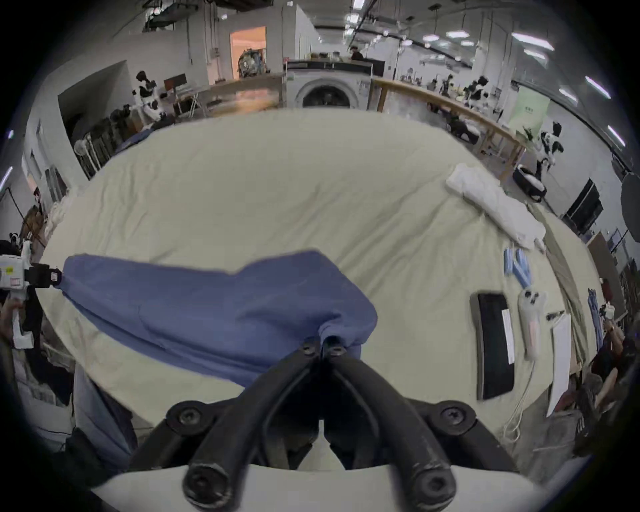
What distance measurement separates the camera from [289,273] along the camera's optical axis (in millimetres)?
225

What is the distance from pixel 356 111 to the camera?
2.175 feet

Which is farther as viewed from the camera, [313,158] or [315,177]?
[313,158]

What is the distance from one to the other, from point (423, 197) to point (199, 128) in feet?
2.866

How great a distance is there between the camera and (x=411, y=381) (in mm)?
159

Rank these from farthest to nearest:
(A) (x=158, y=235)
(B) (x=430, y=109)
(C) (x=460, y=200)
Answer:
(B) (x=430, y=109) → (C) (x=460, y=200) → (A) (x=158, y=235)

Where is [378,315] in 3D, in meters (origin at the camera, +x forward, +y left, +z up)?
(0.202, -0.066, -0.067)

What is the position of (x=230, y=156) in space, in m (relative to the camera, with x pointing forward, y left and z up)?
(0.396, 0.220, 0.246)

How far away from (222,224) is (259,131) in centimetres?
39.8

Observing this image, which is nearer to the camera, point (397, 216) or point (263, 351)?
point (263, 351)

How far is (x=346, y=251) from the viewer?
252 mm

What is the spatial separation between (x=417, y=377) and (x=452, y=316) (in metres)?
0.092

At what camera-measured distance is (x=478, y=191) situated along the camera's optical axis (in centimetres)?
31.6

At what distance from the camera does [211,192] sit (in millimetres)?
321

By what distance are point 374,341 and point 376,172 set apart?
0.326m

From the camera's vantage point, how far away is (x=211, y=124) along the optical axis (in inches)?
23.41

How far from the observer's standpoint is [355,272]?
0.765 ft

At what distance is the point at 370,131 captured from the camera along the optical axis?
0.508m

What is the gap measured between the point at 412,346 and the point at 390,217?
19.6cm

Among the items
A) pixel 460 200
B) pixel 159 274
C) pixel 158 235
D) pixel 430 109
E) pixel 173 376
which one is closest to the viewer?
pixel 173 376

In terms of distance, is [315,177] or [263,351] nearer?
[263,351]

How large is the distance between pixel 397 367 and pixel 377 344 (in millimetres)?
36

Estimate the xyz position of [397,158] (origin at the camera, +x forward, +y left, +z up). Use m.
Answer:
(0.406, -0.193, 0.241)
